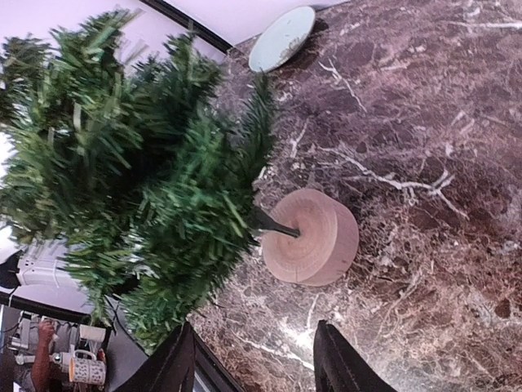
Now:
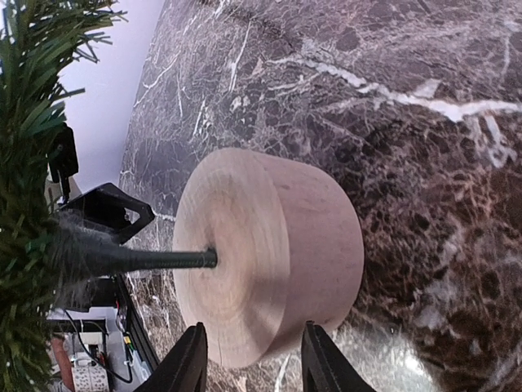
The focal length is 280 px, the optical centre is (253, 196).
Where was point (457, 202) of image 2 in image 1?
[396, 217]
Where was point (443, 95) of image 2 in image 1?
[395, 178]
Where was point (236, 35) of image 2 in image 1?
[297, 124]
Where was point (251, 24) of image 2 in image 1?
[309, 120]
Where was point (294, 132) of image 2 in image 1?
[330, 187]
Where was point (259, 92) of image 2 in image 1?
[312, 163]
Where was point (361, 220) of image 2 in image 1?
[358, 225]
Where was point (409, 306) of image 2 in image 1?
[376, 257]
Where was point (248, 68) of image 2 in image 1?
[305, 147]
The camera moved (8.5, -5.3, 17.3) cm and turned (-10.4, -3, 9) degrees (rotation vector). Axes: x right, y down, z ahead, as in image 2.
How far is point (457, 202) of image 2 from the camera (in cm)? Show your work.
Match in image 1: (396, 217)
Lens distortion: too large to triangulate
Depth by eye ≈ 8.8 cm
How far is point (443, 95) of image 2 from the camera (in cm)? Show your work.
Match in image 1: (395, 178)
Lens distortion: too large to triangulate
Depth by eye ≈ 9.4 cm
